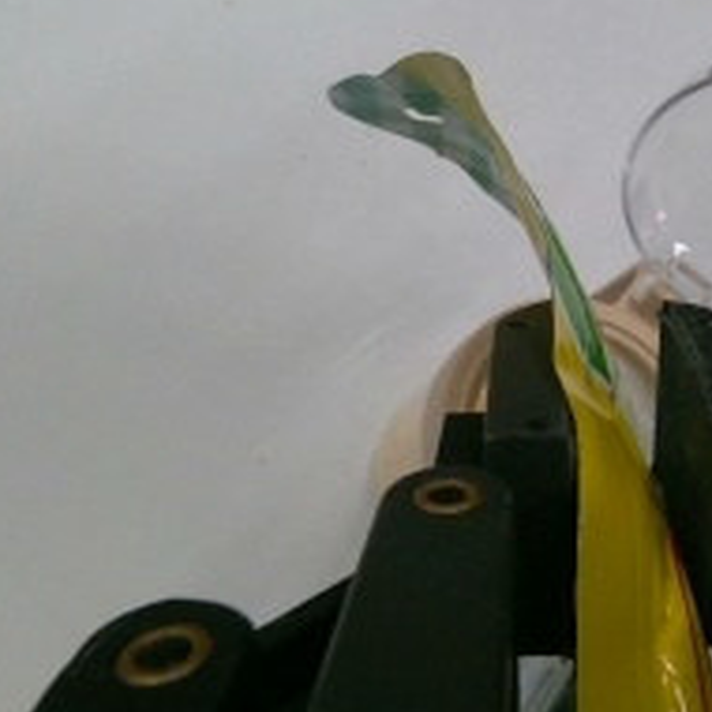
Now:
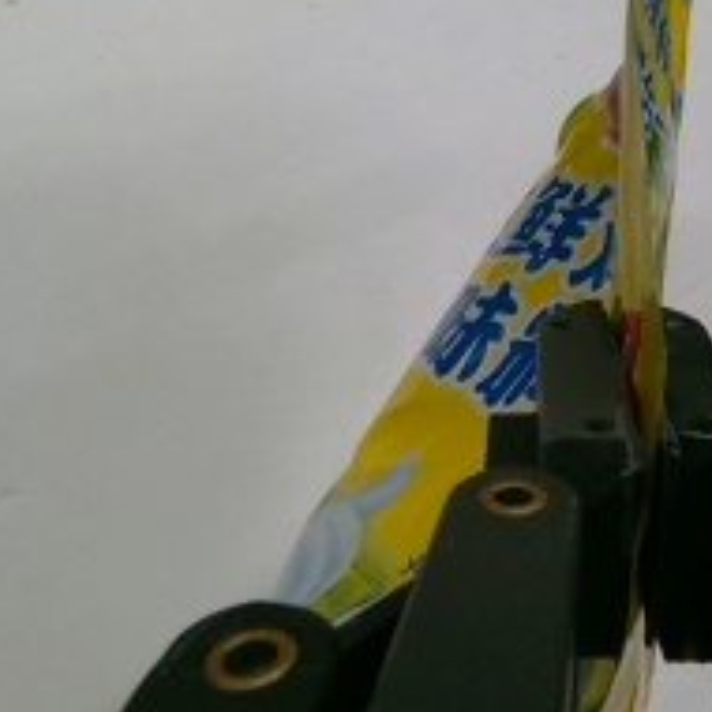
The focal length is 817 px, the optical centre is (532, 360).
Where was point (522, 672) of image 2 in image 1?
on the gripper
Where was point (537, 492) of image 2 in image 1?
on the gripper
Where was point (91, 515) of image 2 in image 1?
out of view
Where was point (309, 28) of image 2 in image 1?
out of view
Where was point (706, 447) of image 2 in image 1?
on the gripper
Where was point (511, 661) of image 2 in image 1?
on the gripper
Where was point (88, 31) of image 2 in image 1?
out of view
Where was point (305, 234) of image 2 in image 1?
out of view
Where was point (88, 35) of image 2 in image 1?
out of view
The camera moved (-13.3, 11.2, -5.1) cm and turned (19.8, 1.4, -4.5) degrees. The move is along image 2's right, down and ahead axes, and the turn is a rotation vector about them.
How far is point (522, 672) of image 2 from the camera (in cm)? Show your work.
In image 1: it moves with the camera, so can't triangulate
Estimated depth ≈ 5.5 cm
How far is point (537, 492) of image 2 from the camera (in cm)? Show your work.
In image 1: it moves with the camera, so can't triangulate
Estimated depth ≈ 7.6 cm
